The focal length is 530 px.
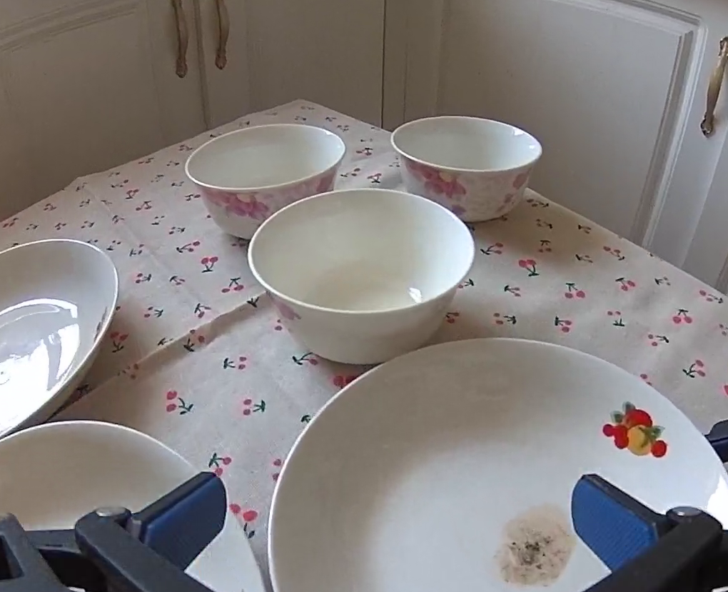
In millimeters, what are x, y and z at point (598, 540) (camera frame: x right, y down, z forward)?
(58, 60, 112)

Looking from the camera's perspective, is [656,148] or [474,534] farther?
[656,148]

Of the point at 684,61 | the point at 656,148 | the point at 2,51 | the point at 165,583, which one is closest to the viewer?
the point at 165,583

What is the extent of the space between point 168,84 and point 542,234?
0.605 meters

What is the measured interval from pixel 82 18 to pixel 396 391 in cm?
66.5

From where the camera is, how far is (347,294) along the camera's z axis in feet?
1.012

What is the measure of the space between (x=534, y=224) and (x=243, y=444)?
259 mm

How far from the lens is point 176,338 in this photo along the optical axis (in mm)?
284

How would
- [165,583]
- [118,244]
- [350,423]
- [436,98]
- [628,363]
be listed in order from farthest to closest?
[436,98]
[118,244]
[628,363]
[350,423]
[165,583]

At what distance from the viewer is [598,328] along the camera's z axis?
0.939ft

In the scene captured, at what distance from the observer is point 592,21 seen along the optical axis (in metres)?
0.633

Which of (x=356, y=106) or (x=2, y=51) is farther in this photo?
(x=356, y=106)

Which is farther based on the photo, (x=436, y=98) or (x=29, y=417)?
(x=436, y=98)

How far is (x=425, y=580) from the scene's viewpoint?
175 mm

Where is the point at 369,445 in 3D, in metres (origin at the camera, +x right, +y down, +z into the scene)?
(0.002, 0.060, 0.208)

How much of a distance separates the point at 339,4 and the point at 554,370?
2.693ft

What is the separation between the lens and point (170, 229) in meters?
0.386

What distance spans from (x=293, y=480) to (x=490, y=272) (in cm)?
19.8

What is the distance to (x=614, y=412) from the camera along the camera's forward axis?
215mm

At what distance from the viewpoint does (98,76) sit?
625 millimetres

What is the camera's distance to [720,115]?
547mm

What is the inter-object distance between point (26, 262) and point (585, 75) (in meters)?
0.727

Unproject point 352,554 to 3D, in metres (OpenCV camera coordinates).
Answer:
(-0.005, 0.094, 0.180)
